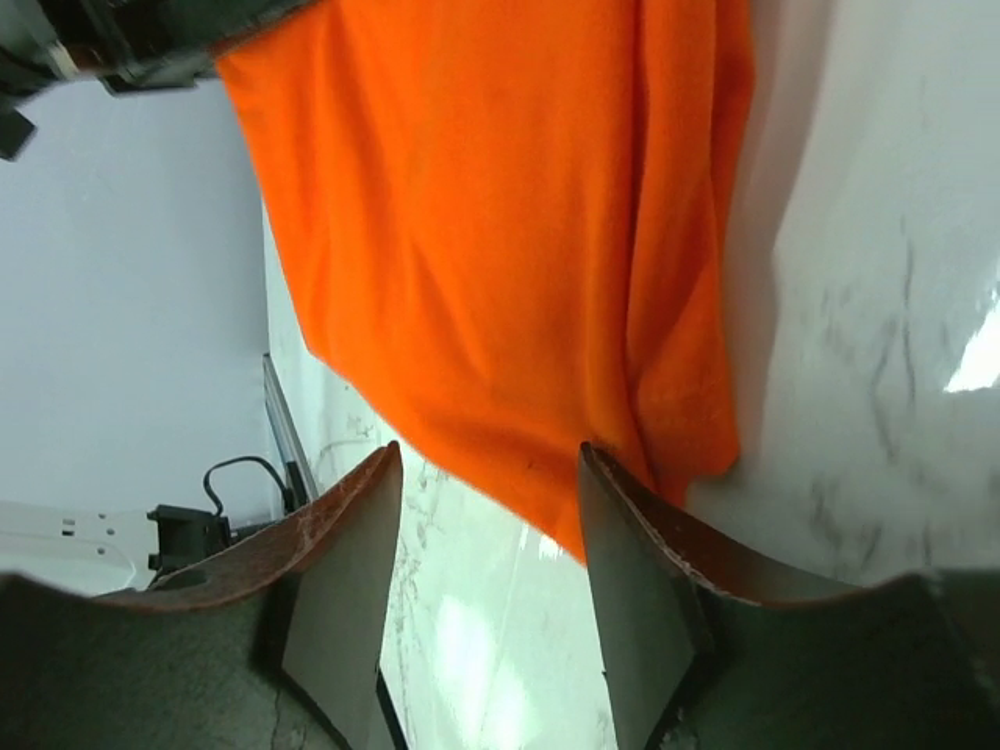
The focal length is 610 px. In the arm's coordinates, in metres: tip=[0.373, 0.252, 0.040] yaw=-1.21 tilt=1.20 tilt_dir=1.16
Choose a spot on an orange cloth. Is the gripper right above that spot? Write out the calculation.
Orange cloth: at (497, 178)
Where the gripper would land: (551, 451)
Error right in the image ≈ -0.007 m
Error up in the image ≈ 0.068 m
Image right, in the arm's axes = (cos(yaw), sin(yaw)) = (cos(-1.21), sin(-1.21)) = (0.353, -0.936)
Image up, in the arm's axes = (-sin(yaw), cos(yaw)) = (0.936, 0.353)
Move = error right × image right + error up × image up = -0.007 × (0.353, -0.936) + 0.068 × (0.936, 0.353) = (0.061, 0.031) m
Goal = tip + move = (0.373, 0.252) + (0.061, 0.031) = (0.434, 0.283) m
Distance to move = √(0.061² + 0.031²) = 0.068 m
Lined up (within 0.02 m)? 0.068 ≥ 0.02, so no
